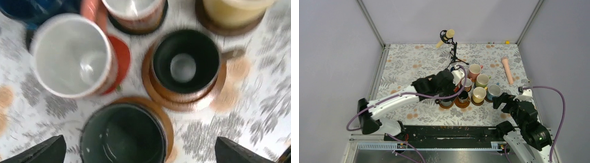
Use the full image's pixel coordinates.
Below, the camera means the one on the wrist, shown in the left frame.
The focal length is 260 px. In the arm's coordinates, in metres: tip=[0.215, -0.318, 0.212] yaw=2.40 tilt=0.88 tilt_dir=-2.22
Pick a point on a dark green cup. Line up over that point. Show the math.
Dark green cup: pixel (124, 146)
Spot straight below the gripper: (155, 124)
Gap right in the picture ≈ -0.041 m
Gap up in the picture ≈ -0.029 m
Picture right, in the arm's axes = (cos(yaw), sin(yaw)) = (cos(2.40), sin(2.40)) = (-0.737, 0.675)
Picture up, in the arm's axes = (-sin(yaw), cos(yaw)) = (-0.675, -0.737)
Move = gap right · picture right + gap up · picture up = -0.041 · (-0.737, 0.675) + (-0.029) · (-0.675, -0.737) = (0.050, -0.006) m
Target = tip + move = (0.215, -0.318) + (0.050, -0.006) = (0.265, -0.324) m
Distance to move = √(0.050² + (-0.006)²) = 0.050 m
Already lined up (within 0.02 m)? 0.050 ≥ 0.02, so no
